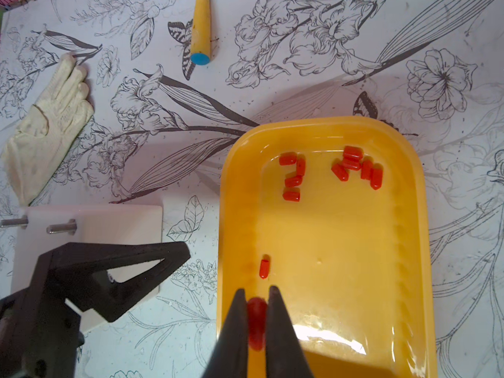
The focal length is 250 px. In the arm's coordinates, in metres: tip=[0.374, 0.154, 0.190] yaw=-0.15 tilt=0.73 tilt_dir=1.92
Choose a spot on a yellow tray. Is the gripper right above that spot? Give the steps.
Yellow tray: at (344, 242)
Spot straight below the gripper: (323, 241)
Offset right in the image ≈ 0.020 m
Offset up in the image ≈ 0.000 m
Image right, in the arm's axes = (cos(yaw), sin(yaw)) = (cos(-0.15), sin(-0.15)) = (0.989, -0.149)
Image up, in the arm's axes = (-sin(yaw), cos(yaw)) = (0.149, 0.989)
Move = offset right × image right + offset up × image up = 0.020 × (0.989, -0.149) + 0.000 × (0.149, 0.989) = (0.020, -0.003) m
New position = tip + move = (0.374, 0.154) + (0.020, -0.003) = (0.394, 0.151) m
Distance to move = √(0.020² + (-0.003)²) = 0.02022 m
Lined up (within 0.02 m)? 0.02022 ≥ 0.02, so no
